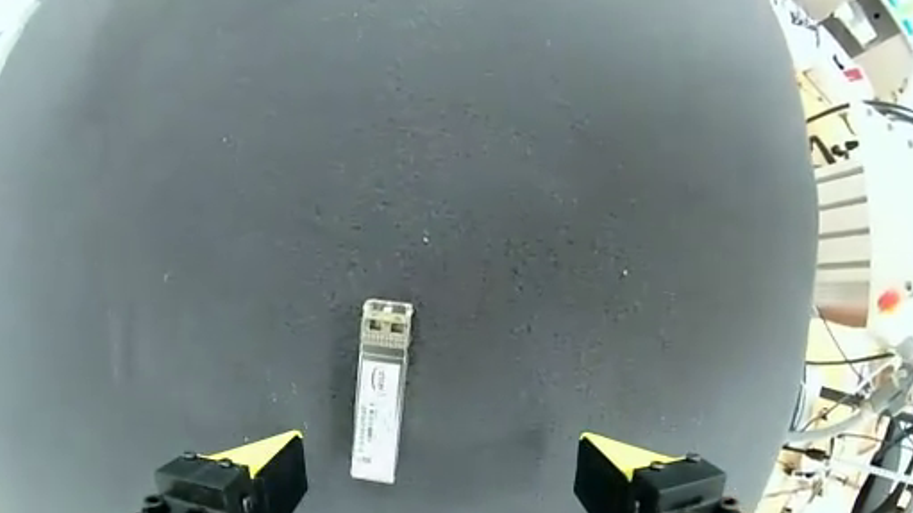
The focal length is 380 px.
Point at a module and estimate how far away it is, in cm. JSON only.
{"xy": [381, 417], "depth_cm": 10.6}
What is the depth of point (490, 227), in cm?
11.4
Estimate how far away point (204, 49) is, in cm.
11.2
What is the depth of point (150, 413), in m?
0.11
